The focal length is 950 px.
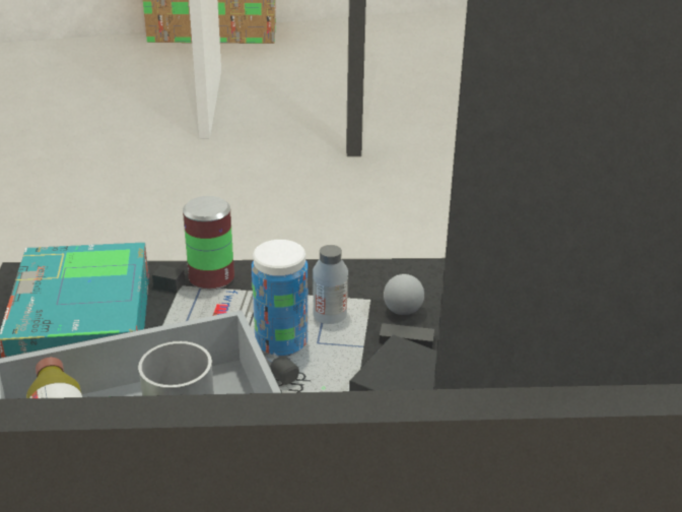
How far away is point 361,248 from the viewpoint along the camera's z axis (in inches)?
111.76

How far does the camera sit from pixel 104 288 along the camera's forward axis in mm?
1271

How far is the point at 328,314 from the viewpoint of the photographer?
1299mm

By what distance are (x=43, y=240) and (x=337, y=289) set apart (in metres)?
1.803

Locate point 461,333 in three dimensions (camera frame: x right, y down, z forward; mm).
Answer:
(117, 76, 922)

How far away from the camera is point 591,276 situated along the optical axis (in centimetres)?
69.0

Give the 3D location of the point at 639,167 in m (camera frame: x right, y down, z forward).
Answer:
(0.195, -0.058, 0.613)

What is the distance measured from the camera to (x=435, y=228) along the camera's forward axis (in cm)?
294.4

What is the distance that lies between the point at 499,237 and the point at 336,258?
474 mm

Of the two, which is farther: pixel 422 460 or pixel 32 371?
pixel 32 371

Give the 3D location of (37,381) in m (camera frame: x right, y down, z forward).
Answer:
(-0.334, 0.138, 1.063)

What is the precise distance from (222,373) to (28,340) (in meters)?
0.239

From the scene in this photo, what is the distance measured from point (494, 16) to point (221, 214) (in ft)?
2.125

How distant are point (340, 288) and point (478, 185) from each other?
1.571 ft

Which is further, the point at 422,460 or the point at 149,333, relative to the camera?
the point at 149,333

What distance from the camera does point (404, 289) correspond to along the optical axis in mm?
1294

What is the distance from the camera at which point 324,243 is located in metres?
2.860

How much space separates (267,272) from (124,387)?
22.7 cm

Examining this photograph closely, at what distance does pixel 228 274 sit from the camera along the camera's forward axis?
137.2 centimetres

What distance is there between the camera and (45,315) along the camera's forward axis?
121.9cm
